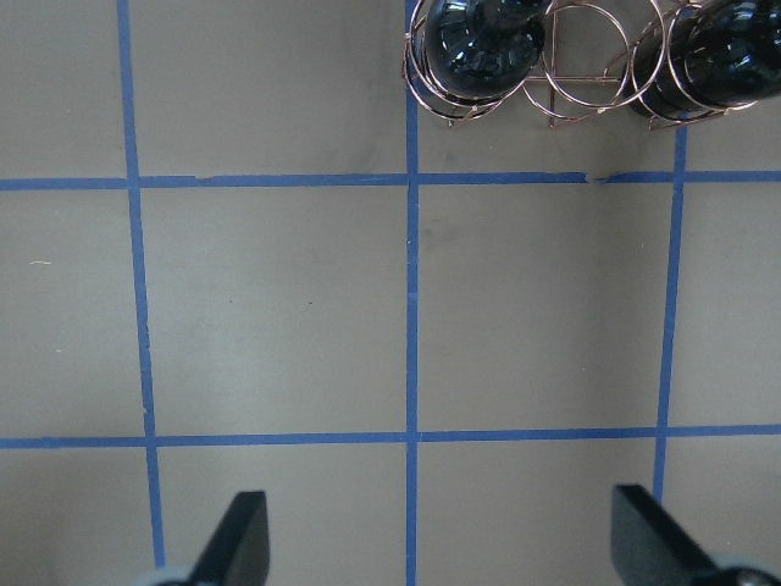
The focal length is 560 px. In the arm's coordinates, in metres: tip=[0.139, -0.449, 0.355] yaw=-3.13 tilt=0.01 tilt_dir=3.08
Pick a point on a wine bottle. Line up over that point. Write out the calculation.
Wine bottle: at (483, 43)
Where the gripper would land: (403, 319)
Gap right in the picture ≈ 0.043 m
Gap up in the picture ≈ 0.180 m
Picture right, in the arm's axes = (cos(yaw), sin(yaw)) = (cos(-3.13), sin(-3.13)) = (-1.000, -0.012)
Picture up, in the arm's axes = (-sin(yaw), cos(yaw)) = (0.012, -1.000)
Move = gap right · picture right + gap up · picture up = 0.043 · (-1.000, -0.012) + 0.180 · (0.012, -1.000) = (-0.041, -0.181) m
Goal = tip + move = (0.139, -0.449) + (-0.041, -0.181) = (0.098, -0.630) m
Length of the move = √((-0.041)² + (-0.181)²) = 0.186 m
Lined up to begin with (within 0.02 m)? 0.186 ≥ 0.02, so no
